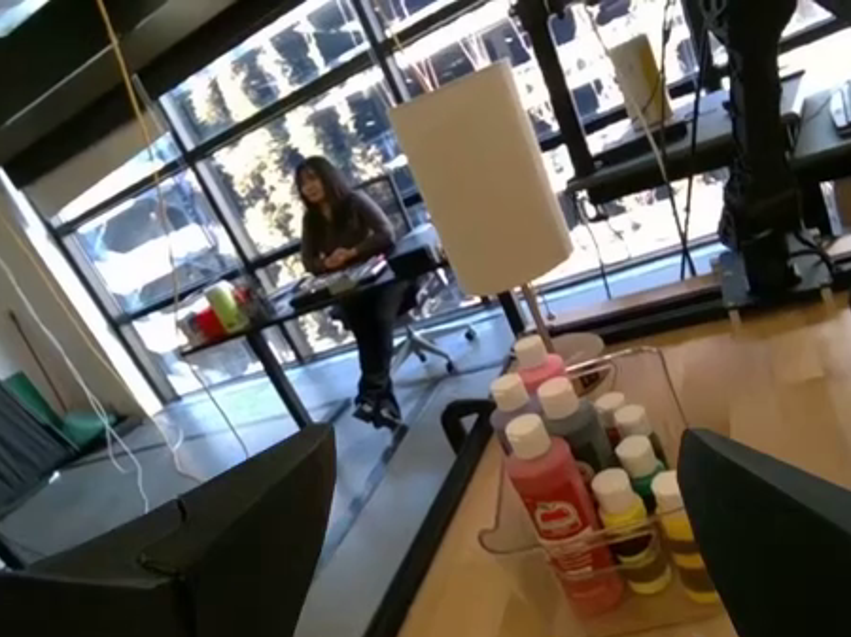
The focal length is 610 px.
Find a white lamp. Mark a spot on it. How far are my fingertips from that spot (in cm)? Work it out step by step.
Where the fingertips would meet: pixel (505, 453), depth ~ 11.0 cm
White lamp: pixel (466, 135), depth ~ 68.7 cm
Forward = object depth - fingertip depth = 68.7 - 11.0 = 57.7 cm
Right of the fingertips ~ 1.0 cm
Down from the fingertips ~ -25.6 cm
Straight-line distance = sqrt(forward**2 + right**2 + down**2) = sqrt(57.7**2 + 1.0**2 + (-25.6)**2) = 63.1 cm
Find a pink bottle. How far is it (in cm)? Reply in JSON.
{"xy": [541, 465], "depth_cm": 43.5}
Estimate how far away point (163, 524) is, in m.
0.069
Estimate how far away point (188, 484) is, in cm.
337.9
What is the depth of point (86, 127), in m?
3.981
